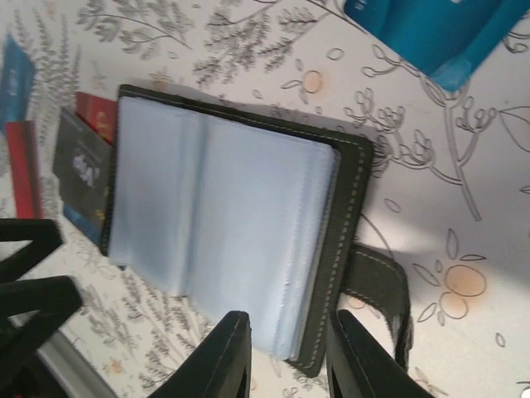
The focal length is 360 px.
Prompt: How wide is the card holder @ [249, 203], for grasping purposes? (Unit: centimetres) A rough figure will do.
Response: ~10 centimetres

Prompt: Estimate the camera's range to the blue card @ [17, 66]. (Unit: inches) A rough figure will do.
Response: ~11 inches

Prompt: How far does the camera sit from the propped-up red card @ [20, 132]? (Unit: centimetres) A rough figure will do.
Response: ~29 centimetres

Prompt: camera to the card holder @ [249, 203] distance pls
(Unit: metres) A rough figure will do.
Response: ~0.15 metres

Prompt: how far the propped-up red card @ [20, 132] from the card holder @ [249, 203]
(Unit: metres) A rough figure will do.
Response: ~0.26 metres

